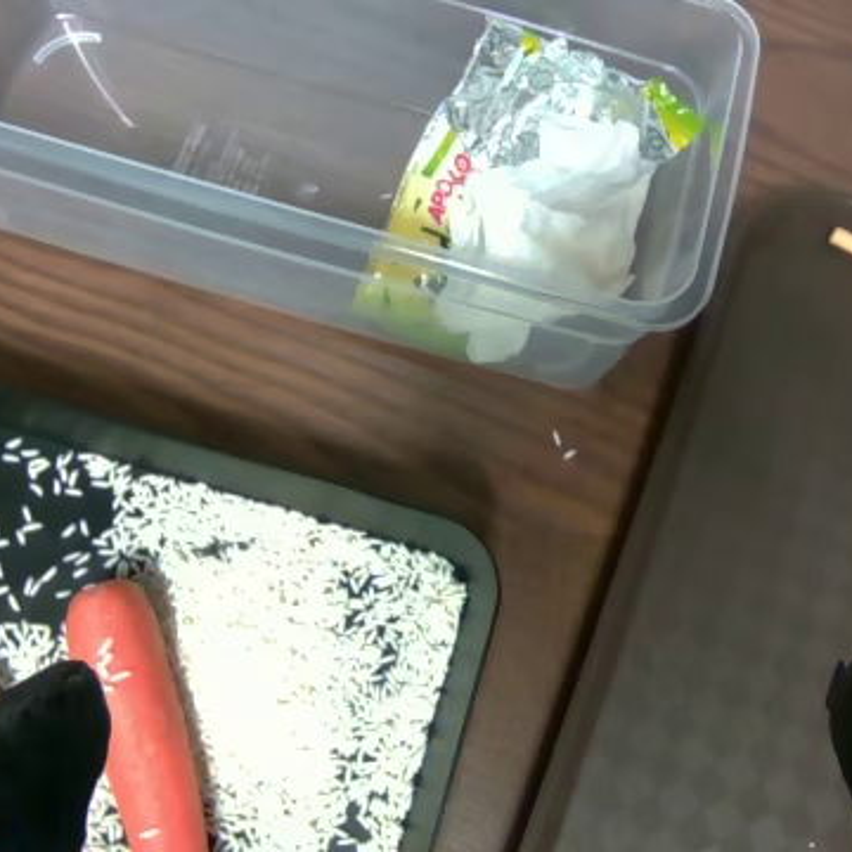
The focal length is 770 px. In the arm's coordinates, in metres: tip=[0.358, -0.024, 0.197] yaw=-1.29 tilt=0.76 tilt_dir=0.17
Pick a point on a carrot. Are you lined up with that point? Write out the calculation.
Carrot: at (112, 618)
Going straight down, the gripper lands at: (411, 676)
Offset right in the picture ≈ -0.102 m
Offset up in the picture ≈ 0.018 m
Picture right, in the arm's axes = (cos(yaw), sin(yaw)) = (cos(-1.29), sin(-1.29)) = (0.277, -0.961)
Picture up, in the arm's axes = (-sin(yaw), cos(yaw)) = (0.961, 0.277)
Move = offset right · picture right + offset up · picture up = -0.102 · (0.277, -0.961) + 0.018 · (0.961, 0.277) = (-0.011, 0.103) m
Goal = tip + move = (0.358, -0.024) + (-0.011, 0.103) = (0.347, 0.079) m
Distance to move = √((-0.011)² + 0.103²) = 0.104 m
Lined up (within 0.02 m)? 0.104 ≥ 0.02, so no
